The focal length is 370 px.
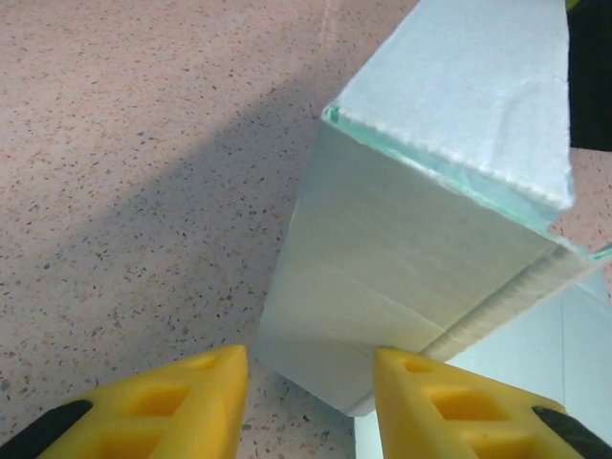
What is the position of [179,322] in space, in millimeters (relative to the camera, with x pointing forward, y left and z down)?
(202, 69, 51)

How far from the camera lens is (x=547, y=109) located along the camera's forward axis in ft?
0.227

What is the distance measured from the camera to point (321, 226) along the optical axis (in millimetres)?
76

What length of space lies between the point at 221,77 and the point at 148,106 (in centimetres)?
6.4

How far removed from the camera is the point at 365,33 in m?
0.361

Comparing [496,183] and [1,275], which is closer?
[496,183]

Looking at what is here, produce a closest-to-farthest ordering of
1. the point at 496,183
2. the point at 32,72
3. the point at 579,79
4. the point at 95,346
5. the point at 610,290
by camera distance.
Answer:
1. the point at 496,183
2. the point at 579,79
3. the point at 95,346
4. the point at 610,290
5. the point at 32,72

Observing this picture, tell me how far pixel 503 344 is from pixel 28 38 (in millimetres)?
424

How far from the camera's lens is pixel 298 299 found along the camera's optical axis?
3.85 inches

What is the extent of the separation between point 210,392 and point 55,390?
0.527 feet

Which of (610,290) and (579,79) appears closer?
(579,79)

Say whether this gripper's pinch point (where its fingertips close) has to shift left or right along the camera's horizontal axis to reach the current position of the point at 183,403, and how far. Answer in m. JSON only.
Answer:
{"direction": "left", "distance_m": 0.023}

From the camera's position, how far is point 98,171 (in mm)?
247

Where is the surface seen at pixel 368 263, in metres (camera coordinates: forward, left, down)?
(0.076, -0.013, 0.007)

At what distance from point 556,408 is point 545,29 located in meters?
0.089

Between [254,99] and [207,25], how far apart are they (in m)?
0.109

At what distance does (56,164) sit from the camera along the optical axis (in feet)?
0.809

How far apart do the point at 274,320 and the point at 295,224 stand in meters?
0.045

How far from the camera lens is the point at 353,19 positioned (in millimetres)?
372

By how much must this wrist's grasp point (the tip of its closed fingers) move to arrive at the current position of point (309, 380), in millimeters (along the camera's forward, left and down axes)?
(36, 0, 18)

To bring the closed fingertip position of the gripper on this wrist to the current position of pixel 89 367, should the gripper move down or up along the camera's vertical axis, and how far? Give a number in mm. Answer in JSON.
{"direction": "down", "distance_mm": 36}

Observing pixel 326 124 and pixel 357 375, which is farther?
pixel 357 375

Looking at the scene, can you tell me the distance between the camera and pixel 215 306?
208 millimetres

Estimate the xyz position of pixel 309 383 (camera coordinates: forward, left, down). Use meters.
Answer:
(0.131, -0.001, 0.055)

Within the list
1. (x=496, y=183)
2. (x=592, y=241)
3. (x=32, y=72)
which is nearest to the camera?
(x=496, y=183)

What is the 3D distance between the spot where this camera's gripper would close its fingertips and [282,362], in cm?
4.0

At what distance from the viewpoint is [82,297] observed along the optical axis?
0.204 metres
